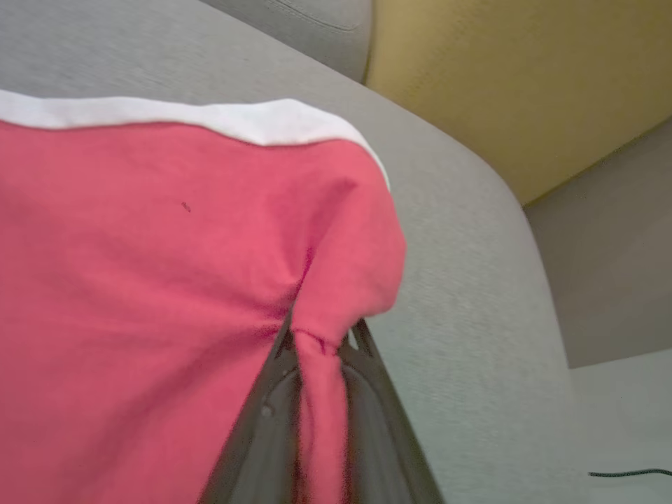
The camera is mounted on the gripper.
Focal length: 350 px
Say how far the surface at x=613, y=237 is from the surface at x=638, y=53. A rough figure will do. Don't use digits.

twenty centimetres

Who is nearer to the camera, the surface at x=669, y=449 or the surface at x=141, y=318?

the surface at x=141, y=318

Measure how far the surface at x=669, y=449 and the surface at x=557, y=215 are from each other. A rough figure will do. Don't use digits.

forty centimetres

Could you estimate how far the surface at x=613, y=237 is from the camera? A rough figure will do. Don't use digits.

forty-four centimetres

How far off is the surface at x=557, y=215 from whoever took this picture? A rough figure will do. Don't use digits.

fifty-one centimetres

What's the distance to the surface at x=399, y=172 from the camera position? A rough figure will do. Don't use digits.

twenty-eight centimetres

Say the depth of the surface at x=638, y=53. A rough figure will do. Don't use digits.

thirty-six centimetres

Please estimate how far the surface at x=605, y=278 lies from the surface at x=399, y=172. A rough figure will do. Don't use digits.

thirty-four centimetres

